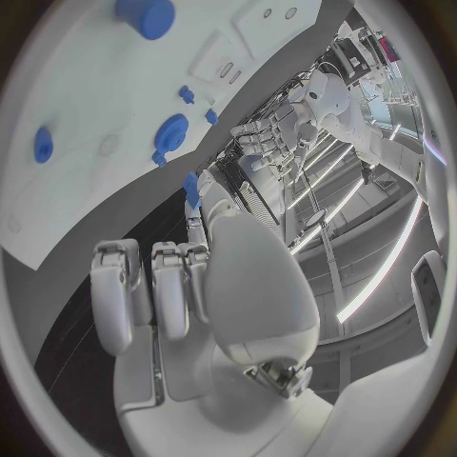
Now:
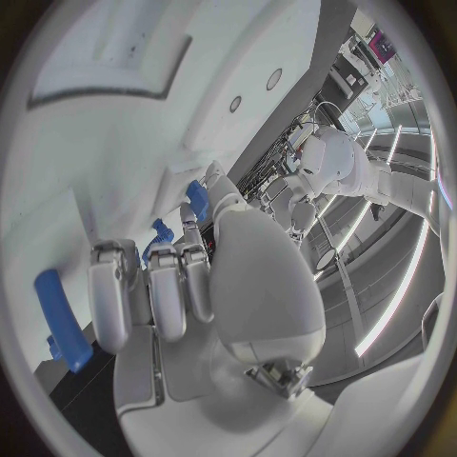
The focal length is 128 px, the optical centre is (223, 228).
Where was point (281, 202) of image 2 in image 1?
[287, 123]
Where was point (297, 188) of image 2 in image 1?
[302, 114]
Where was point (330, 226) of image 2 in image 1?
[318, 201]
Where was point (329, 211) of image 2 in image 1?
[319, 188]
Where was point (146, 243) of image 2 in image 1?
[166, 113]
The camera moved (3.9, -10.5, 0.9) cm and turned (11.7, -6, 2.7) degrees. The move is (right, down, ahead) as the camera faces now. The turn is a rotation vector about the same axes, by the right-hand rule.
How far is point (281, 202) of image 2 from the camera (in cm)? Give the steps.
Match in image 1: (287, 123)
Lens distortion: too large to triangulate
Depth by eye: about 24.5 cm
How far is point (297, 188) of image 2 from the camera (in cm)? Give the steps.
Match in image 1: (302, 114)
Lens distortion: too large to triangulate
Depth by eye: about 22.5 cm
